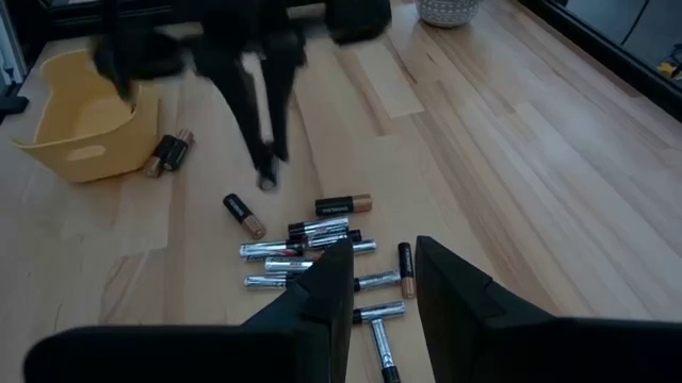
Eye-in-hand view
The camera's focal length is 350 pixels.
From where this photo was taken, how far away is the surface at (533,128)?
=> around 36.5 centimeters
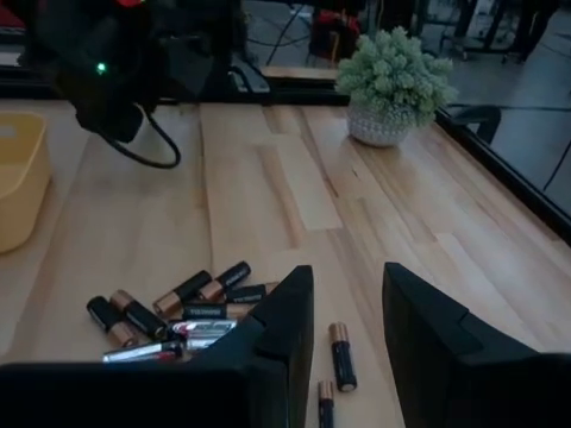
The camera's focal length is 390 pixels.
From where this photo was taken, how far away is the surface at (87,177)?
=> around 42.1 centimeters
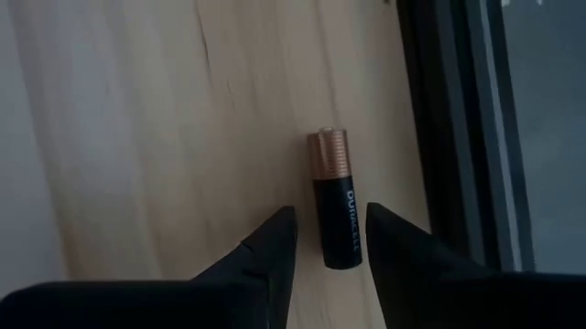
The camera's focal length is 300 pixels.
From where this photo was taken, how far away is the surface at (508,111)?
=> around 13.0 centimeters
